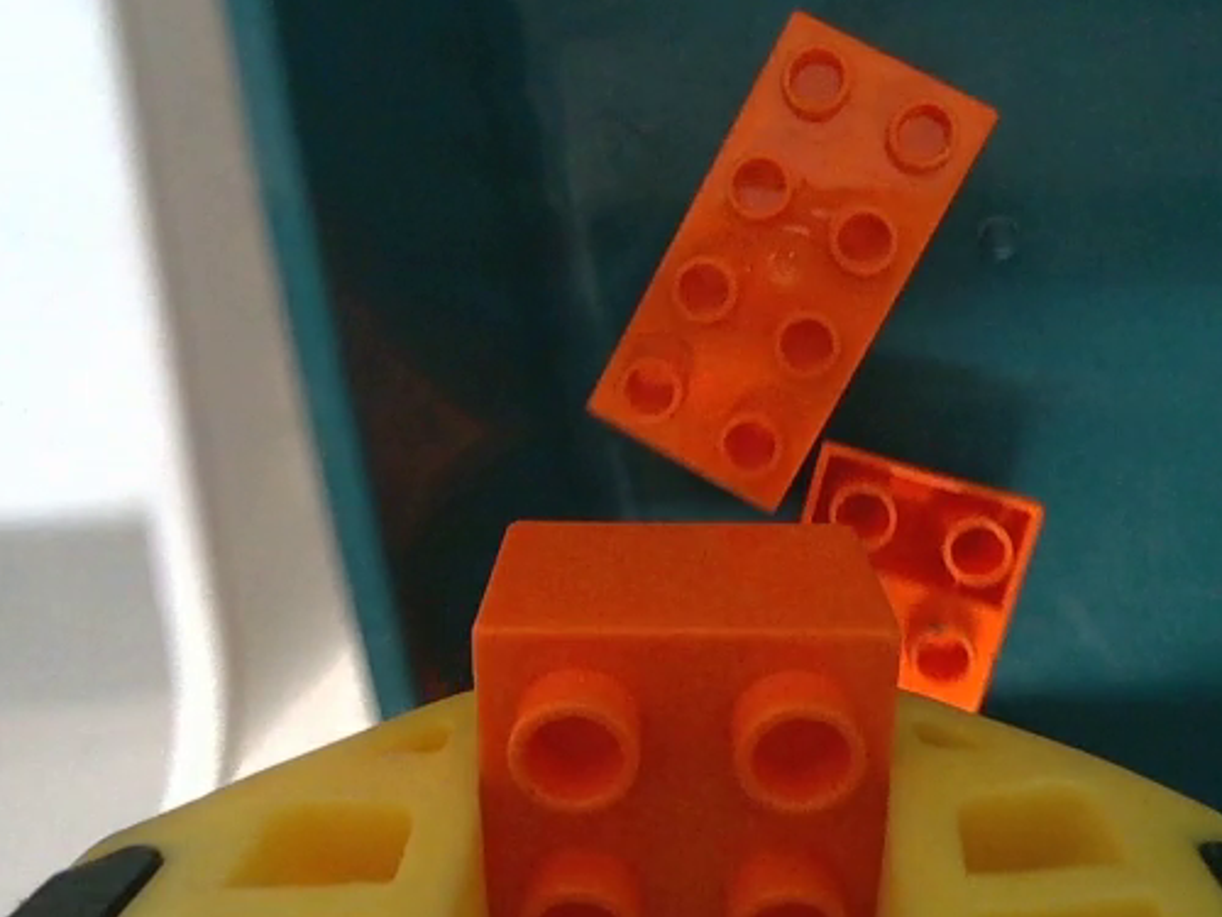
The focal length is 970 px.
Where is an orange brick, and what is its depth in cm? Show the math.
Location: (685, 681)
Endpoints: (480, 739), (890, 739)
Size in the image = 890 − 480 = 410 px
Real size ≈ 2.9 cm
Distance from the camera = focal length × real size / size in the image = 970 × 2.9 / 410 = 6.9 cm
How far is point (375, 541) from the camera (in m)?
0.101
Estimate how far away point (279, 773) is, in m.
0.073
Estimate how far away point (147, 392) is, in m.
0.174
